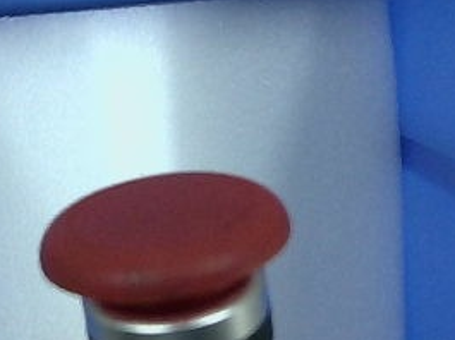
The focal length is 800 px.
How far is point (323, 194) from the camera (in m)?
0.27
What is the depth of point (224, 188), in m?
0.15
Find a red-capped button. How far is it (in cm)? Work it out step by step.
Location: (169, 242)
Opposite edges: (44, 266), (289, 225)
Size in the image = sqrt((289 - 44)**2 + (266 - 225)**2) = 248 px
Real size ~ 4.4 cm
Depth = focal length * real size / size in the image = 800 * 4.4 / 248 = 14.2 cm
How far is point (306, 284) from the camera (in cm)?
28.0
